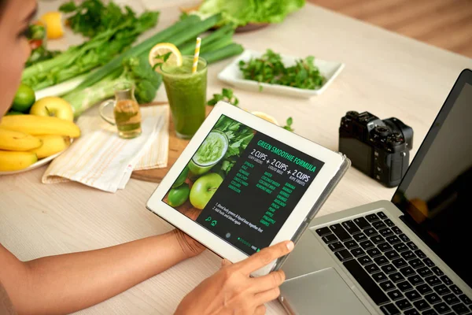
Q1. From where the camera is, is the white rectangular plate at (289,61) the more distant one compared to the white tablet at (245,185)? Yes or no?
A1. Yes.

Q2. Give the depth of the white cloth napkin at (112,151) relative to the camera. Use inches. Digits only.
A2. 47.4

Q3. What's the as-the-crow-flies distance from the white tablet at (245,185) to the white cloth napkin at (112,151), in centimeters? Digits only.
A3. 31.4

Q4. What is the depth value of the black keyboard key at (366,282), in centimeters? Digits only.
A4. 92.9

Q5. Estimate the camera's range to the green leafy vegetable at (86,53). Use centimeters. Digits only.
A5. 145.1

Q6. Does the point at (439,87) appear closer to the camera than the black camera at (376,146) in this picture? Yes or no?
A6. No.

